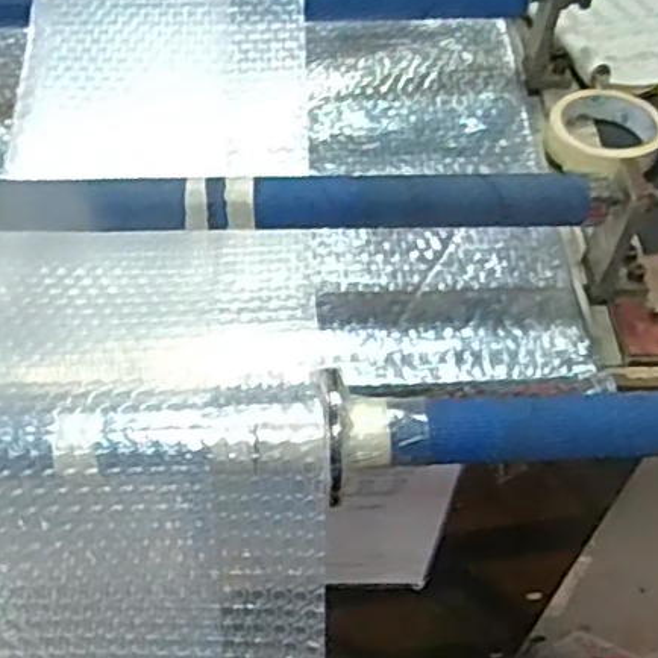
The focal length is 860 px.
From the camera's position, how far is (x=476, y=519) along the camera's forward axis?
2.521 ft

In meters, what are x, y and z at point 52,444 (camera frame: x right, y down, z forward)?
(-0.152, 0.064, 0.456)

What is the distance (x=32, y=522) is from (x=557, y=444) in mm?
290

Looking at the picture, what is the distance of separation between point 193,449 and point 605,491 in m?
0.411

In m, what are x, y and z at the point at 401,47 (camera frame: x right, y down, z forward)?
(0.065, -0.269, 0.864)

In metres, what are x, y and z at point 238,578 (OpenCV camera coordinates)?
(-0.052, 0.141, 0.472)

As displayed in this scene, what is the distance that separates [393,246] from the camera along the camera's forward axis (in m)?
0.685

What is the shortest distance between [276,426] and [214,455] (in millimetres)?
37

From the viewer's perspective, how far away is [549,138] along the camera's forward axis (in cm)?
79.5

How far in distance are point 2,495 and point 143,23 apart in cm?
43.5

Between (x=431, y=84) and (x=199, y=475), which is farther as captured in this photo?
(x=431, y=84)

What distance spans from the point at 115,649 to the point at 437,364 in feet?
0.955

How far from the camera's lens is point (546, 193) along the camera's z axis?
596mm

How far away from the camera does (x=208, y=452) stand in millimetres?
462

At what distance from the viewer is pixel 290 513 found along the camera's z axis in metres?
0.467

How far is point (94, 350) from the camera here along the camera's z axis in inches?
19.67

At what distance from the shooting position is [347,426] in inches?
17.95

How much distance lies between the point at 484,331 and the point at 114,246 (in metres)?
0.269

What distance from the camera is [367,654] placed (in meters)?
1.085
